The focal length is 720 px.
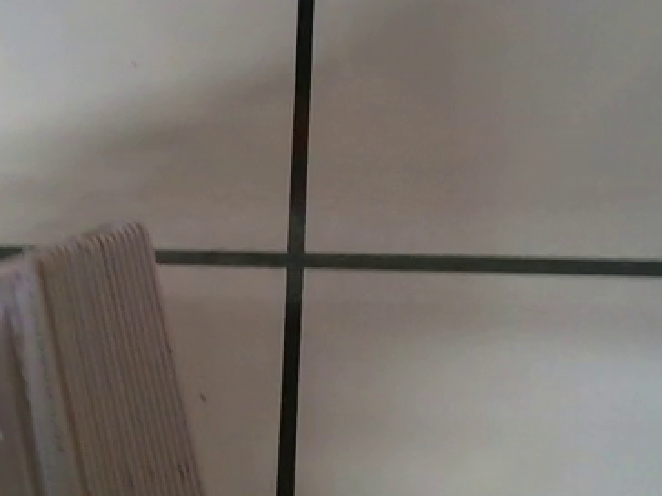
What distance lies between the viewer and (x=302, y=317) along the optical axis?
0.166 metres

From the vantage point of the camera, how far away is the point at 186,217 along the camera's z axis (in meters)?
0.172

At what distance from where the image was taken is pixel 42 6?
0.184 metres

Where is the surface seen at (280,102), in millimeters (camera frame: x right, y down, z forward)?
(-12, -35, 175)

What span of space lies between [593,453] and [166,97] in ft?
0.419

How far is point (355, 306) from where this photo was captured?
0.545 feet

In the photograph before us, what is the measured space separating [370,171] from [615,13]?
66 mm

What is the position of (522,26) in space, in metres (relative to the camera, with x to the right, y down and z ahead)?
(0.044, -0.051, 0.175)

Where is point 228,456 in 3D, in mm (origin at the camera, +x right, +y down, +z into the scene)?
(-24, 48, 162)

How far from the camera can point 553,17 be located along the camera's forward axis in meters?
0.175

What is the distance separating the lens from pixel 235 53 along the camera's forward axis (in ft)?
0.584

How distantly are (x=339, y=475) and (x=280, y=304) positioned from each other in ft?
0.134

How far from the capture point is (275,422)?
0.534 ft

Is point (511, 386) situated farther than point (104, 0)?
No

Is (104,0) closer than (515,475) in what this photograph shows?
No

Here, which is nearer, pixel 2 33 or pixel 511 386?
pixel 511 386

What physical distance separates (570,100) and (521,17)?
23 millimetres

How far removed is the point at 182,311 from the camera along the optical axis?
6.62 inches

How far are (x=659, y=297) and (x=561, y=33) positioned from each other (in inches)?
2.49

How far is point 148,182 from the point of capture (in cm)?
17.4

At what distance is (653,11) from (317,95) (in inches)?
3.04
